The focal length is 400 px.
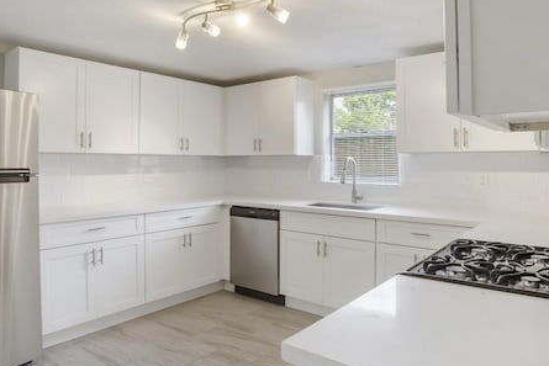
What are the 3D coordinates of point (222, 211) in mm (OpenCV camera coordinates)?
(-526, 286, 4144)

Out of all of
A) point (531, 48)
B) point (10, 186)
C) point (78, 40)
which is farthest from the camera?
point (78, 40)

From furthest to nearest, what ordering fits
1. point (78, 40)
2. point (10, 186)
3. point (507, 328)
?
1. point (78, 40)
2. point (10, 186)
3. point (507, 328)

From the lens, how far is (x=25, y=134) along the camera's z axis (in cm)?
261

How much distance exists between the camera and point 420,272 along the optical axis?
4.31ft

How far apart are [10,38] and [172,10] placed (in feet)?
4.88

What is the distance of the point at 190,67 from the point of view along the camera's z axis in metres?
3.97

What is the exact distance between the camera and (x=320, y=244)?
344 centimetres

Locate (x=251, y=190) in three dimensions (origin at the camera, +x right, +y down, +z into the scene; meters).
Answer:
(-0.27, 0.08, 4.74)

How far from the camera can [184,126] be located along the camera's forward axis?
414 cm

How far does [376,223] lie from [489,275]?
187 cm

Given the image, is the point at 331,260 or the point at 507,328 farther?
the point at 331,260

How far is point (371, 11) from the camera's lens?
97.6 inches

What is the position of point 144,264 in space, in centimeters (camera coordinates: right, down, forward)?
(-110, 69, 348)

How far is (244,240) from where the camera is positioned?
3934mm

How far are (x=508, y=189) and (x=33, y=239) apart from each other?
3.42 m

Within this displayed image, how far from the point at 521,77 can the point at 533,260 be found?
111cm

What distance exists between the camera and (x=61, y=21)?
2.68m

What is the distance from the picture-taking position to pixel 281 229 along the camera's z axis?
3688 mm

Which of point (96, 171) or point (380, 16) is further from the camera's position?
point (96, 171)

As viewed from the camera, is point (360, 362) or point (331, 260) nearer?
point (360, 362)

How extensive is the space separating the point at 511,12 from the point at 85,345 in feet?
10.8

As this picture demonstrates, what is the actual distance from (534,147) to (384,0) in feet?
4.82
